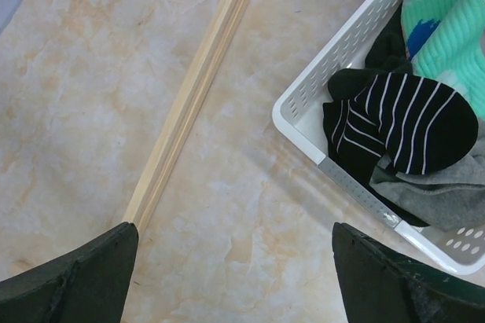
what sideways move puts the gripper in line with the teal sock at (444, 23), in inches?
right 6.8 inches
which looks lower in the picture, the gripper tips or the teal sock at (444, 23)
the gripper tips
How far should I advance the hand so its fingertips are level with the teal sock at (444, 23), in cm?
19.8 centimeters
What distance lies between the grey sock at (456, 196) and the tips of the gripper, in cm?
23.6 centimeters
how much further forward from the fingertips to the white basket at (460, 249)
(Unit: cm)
6.4 centimeters
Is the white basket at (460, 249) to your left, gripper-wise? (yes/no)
no
